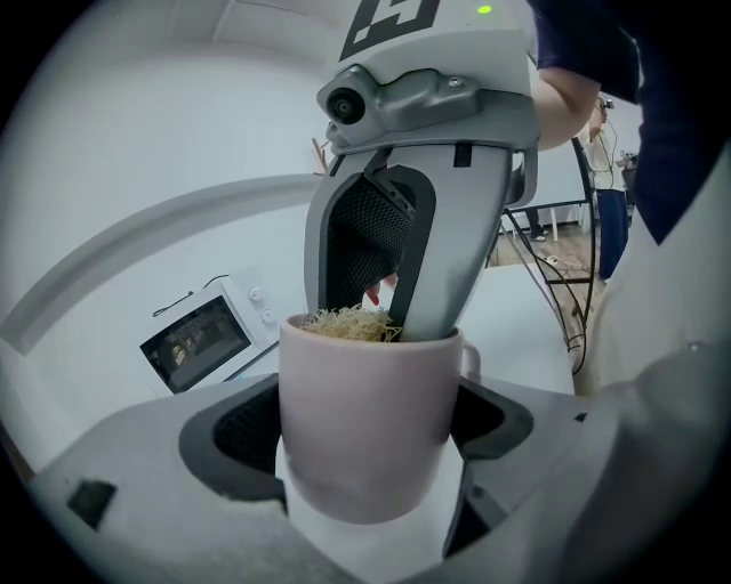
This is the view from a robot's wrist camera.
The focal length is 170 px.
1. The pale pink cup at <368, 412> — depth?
Approx. 4.0 cm
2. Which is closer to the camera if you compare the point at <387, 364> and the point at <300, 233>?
The point at <387, 364>
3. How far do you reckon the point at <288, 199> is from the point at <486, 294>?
Approx. 120.4 cm
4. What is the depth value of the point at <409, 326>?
Approx. 7.3 cm
